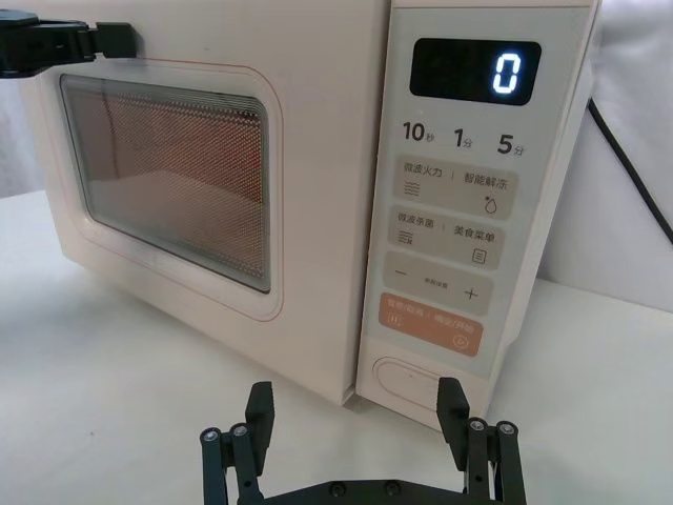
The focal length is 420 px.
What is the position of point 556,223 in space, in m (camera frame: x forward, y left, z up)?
(0.467, -0.247, 0.040)

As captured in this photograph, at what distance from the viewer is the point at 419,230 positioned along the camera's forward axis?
0.216 meters

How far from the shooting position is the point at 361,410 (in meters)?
0.291

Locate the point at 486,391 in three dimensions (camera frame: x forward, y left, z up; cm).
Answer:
(23.2, -8.3, -7.5)

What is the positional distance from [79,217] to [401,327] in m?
0.324

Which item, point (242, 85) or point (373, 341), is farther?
point (373, 341)

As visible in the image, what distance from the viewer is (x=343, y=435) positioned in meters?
0.272

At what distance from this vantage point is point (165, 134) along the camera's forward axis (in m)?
0.285

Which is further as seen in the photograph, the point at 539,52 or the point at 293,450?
the point at 293,450

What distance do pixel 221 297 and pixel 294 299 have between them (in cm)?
7.3

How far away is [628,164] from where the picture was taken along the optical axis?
413mm

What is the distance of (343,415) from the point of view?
0.287 meters

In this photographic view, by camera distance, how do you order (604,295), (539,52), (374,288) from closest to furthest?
(539,52) → (374,288) → (604,295)

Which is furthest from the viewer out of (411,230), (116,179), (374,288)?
(116,179)

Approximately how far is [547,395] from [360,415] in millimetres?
148

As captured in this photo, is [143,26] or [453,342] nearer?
[453,342]

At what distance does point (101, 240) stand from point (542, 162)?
0.369 metres

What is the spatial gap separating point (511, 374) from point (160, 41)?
13.66 inches

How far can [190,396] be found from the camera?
29.6 centimetres

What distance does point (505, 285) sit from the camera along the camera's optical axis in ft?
0.667

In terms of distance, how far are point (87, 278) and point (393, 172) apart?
1.248 ft

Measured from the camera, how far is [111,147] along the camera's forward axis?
32.4 cm

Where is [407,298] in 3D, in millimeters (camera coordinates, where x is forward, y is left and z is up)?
(234, -38, -22)
